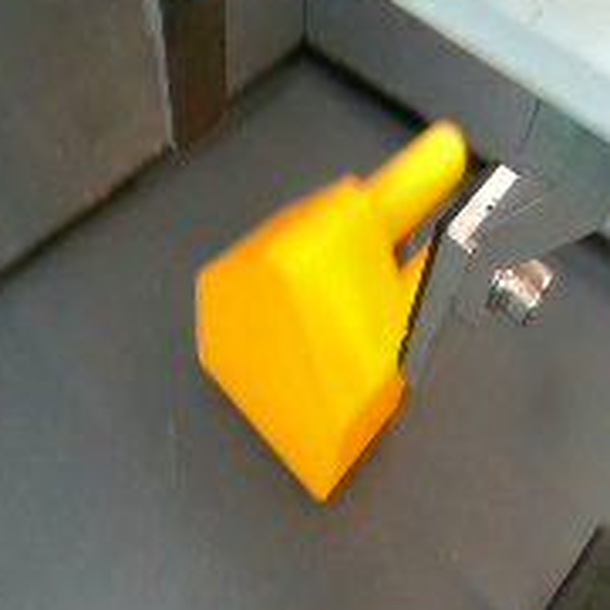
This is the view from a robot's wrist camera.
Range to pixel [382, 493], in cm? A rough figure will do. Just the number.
18
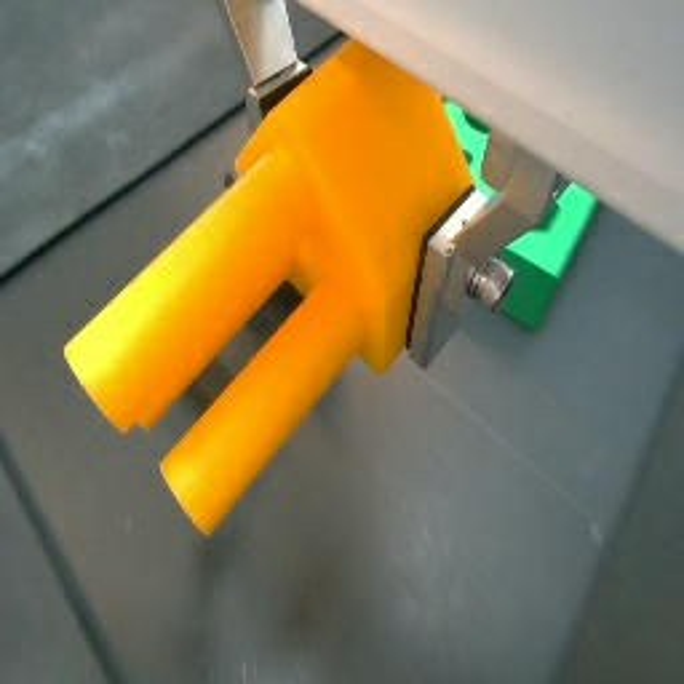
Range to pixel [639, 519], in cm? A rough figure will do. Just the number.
25
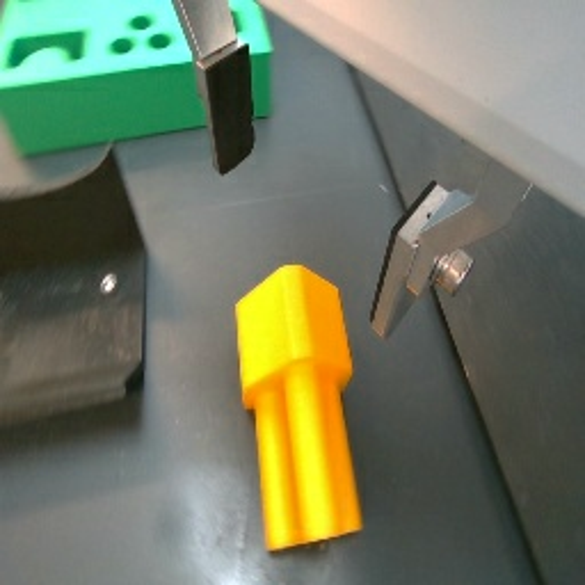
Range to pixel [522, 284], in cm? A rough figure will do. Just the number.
21
